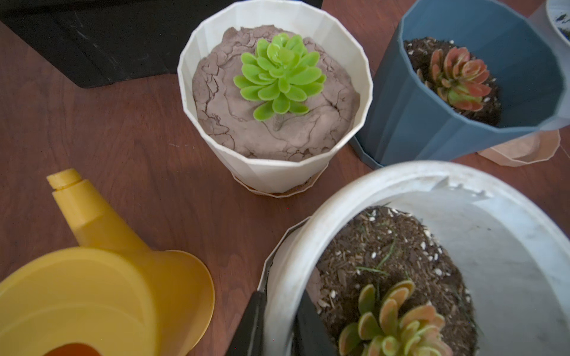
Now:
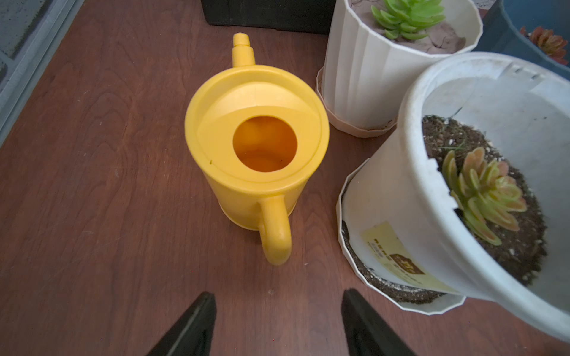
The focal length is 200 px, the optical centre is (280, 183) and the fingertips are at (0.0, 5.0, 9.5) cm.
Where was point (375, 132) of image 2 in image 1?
[297, 191]
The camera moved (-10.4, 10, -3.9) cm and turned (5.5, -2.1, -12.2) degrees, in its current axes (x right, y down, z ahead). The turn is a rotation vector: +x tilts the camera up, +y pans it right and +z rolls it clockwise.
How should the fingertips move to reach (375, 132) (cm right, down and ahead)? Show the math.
Match in image 1: (297, 191)
Lens distortion: small
With the camera's turn undone = (297, 191) rotated by (-5.5, 2.1, 12.2) degrees = (300, 215)
Disparity in y = 215 − 132 = 83 px
Pixels from centre = 215 − 183 = 32 px
Depth = (focal length × move down − pixels from centre × move ahead) ÷ disparity = (200 × 10 − 32 × (-3.9)) ÷ 83 = (2000 − (-124.8)) ÷ 83 = 2124.8 ÷ 83 = 25.6 cm
Right of the camera ≈ 12.1 cm
Down from the camera ≈ -6.2 cm
From the fingertips = (right, down, depth) − fingertips = (12.1, -6.2, 25.6) − (0.0, 5.0, 9.5) = (12.1, -11.2, 16.1) cm
Would closing now pinch that exact spot? no
